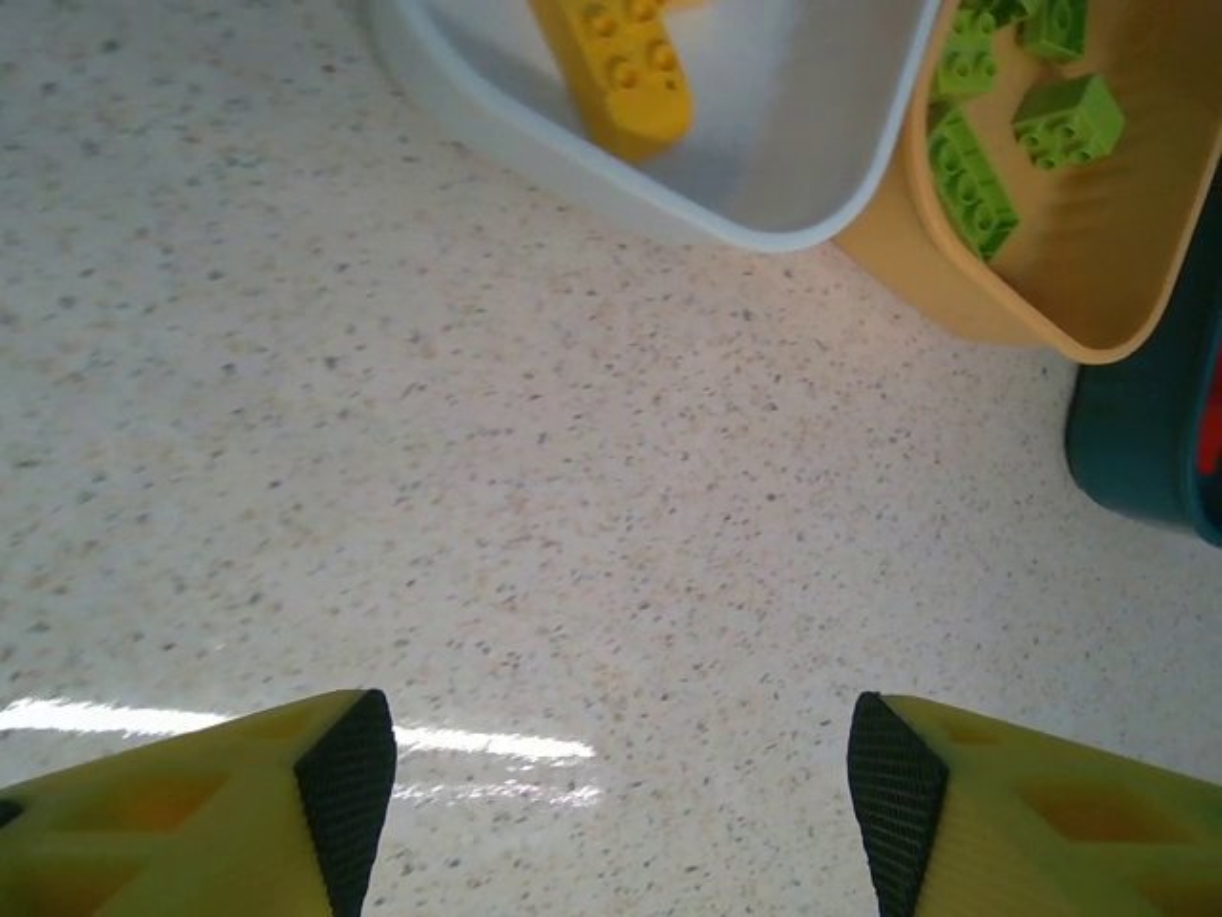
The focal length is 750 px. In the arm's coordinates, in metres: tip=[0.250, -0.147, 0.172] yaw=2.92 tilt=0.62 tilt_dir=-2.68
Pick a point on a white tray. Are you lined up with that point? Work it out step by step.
White tray: pixel (764, 172)
Where the gripper would land if lowered straight down: (376, 523)
Offset right in the image ≈ 0.144 m
Offset up in the image ≈ 0.123 m
Image right, in the arm's axes = (cos(yaw), sin(yaw)) = (cos(2.92), sin(2.92)) = (-0.976, 0.220)
Image up, in the arm's axes = (-sin(yaw), cos(yaw)) = (-0.220, -0.976)
Move = offset right * image right + offset up * image up = 0.144 * (-0.976, 0.220) + 0.123 * (-0.220, -0.976) = (-0.168, -0.088) m
New position = tip + move = (0.250, -0.147) + (-0.168, -0.088) = (0.082, -0.235) m
Length of the move = sqrt((-0.168)^2 + (-0.088)^2) = 0.190 m
Lined up (within 0.02 m)? 0.190 >= 0.02, so no
